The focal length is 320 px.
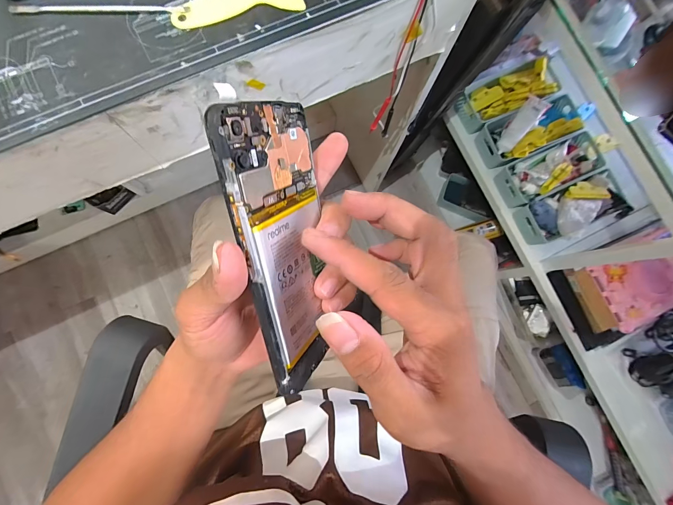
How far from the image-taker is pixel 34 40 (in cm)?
29.1

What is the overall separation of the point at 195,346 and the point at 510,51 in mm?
944

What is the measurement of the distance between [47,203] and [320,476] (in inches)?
16.42

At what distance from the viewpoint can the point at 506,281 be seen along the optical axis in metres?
0.971

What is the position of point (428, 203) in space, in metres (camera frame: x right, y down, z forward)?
(0.308, -0.165, 1.060)

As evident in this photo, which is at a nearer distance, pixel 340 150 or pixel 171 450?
pixel 340 150

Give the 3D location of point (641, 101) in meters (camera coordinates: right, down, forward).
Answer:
(0.495, -0.244, 0.512)

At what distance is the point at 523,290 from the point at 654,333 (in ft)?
0.963

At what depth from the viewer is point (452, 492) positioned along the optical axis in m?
0.281

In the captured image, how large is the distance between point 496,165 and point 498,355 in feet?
2.111

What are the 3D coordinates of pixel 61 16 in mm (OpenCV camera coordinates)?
(-259, -223, 298)

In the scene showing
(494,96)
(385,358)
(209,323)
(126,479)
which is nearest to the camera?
(385,358)

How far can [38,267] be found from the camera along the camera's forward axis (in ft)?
3.217

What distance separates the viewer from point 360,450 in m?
0.287

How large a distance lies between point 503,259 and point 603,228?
1.008ft

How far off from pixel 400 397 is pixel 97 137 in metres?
0.356

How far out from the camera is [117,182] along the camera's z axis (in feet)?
1.266

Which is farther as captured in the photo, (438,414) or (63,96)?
(63,96)

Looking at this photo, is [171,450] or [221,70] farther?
[221,70]

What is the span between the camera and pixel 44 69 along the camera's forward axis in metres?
0.287

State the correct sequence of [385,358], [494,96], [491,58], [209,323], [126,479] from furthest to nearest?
[494,96]
[491,58]
[126,479]
[209,323]
[385,358]

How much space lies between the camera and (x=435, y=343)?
6.36 inches

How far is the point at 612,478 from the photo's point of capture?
954mm
